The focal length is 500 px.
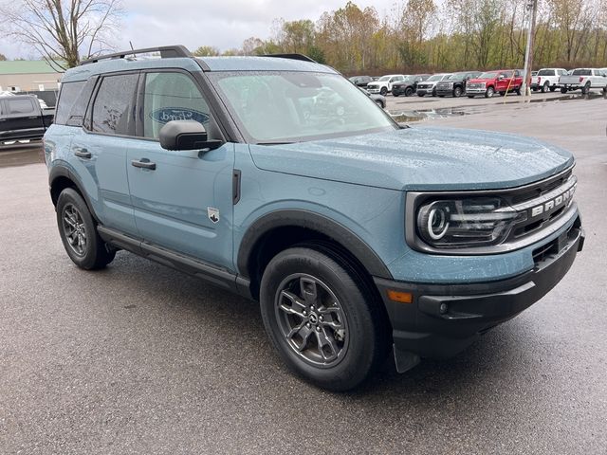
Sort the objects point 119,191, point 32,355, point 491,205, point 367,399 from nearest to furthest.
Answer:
point 491,205 → point 367,399 → point 32,355 → point 119,191

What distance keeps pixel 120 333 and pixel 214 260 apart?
0.97 meters

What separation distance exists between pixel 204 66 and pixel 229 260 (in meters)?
1.32

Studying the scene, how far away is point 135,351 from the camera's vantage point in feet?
11.1

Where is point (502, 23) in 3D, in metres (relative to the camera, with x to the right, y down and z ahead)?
(27.65, -28.45, 69.50)

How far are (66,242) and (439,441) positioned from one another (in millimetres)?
4204

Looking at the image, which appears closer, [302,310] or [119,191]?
[302,310]

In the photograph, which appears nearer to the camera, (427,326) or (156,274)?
(427,326)

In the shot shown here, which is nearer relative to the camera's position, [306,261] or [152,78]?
[306,261]

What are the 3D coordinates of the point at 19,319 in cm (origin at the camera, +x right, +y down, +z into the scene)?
(-223, 73, 392)

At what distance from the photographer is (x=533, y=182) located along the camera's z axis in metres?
2.45

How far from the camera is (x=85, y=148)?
435 centimetres

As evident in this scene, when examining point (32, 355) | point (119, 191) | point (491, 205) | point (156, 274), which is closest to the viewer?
point (491, 205)

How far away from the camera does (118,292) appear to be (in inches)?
174

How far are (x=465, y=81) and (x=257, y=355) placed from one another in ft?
126

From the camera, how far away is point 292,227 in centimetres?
285

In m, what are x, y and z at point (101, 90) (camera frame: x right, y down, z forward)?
(-1.77, -1.20, 4.36)

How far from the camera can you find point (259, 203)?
2871mm

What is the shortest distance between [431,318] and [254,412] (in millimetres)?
1102

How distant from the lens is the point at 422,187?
2.24 m

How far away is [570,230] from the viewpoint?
3.00 metres

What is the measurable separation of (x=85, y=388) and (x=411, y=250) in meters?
2.08

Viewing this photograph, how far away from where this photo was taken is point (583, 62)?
68125 millimetres
